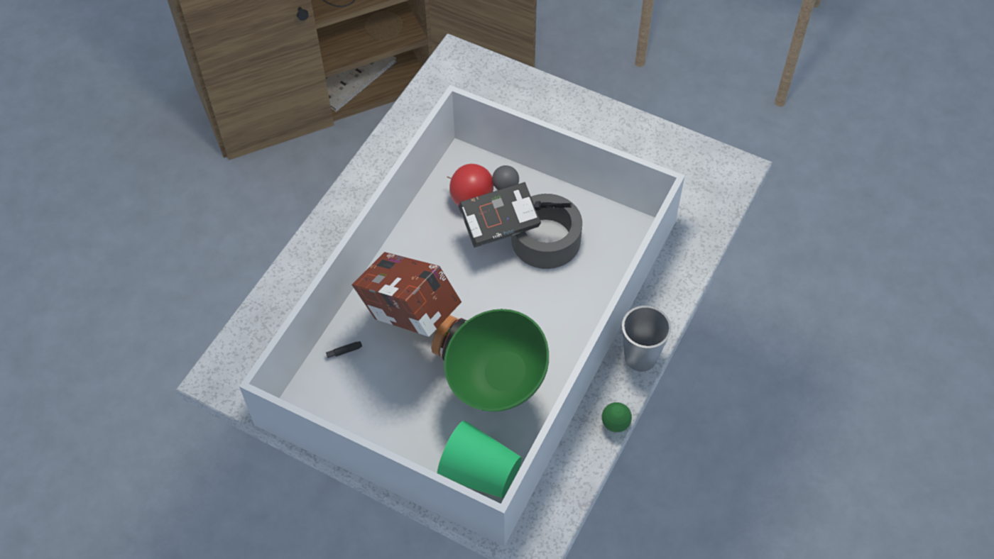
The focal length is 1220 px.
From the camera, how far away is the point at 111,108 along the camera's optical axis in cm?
316.9

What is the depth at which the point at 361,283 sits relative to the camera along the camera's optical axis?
67.23 inches

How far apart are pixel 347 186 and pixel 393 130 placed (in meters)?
0.14

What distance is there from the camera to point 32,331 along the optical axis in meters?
2.81

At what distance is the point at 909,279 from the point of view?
2868mm

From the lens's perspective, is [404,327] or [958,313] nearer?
[404,327]

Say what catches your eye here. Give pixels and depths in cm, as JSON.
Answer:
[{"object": "box", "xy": [499, 214], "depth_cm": 183.5}]

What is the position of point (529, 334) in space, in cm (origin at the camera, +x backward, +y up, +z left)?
(-169.8, -7.7, -4.5)

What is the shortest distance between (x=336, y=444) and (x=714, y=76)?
191.6cm

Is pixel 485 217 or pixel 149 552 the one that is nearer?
pixel 485 217

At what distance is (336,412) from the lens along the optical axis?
68.90 inches

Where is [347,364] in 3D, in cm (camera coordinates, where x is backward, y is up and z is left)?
(-179.2, -12.6, 21.9)

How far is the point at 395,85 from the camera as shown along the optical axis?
3.18 m

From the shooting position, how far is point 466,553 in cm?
251.7

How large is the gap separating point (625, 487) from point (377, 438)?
996 millimetres

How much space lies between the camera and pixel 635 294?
1.83 meters

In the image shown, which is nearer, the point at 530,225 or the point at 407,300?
the point at 407,300

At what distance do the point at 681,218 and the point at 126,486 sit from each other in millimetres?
1384
